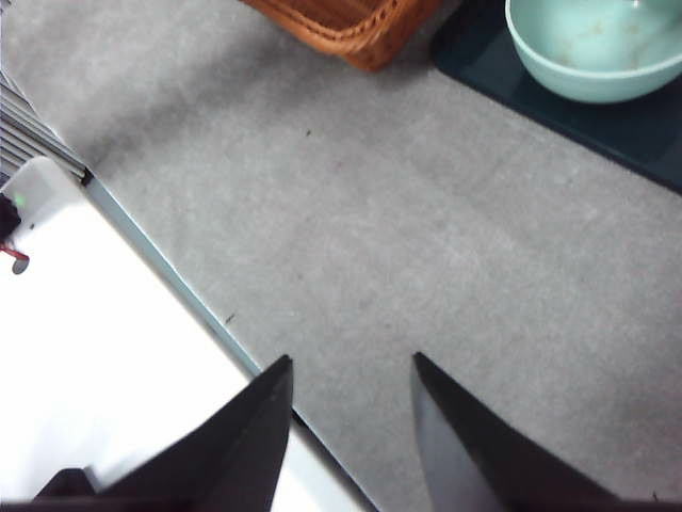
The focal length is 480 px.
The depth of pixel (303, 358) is thirty-two centimetres.
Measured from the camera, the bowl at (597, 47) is thirty-three centimetres away.
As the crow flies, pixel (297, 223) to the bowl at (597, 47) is twenty-four centimetres.
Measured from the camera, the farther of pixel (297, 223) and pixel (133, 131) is pixel (133, 131).
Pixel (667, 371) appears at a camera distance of twenty-six centimetres.
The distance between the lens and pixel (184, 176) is forty-one centimetres.
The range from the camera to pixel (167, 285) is thirty-eight centimetres.
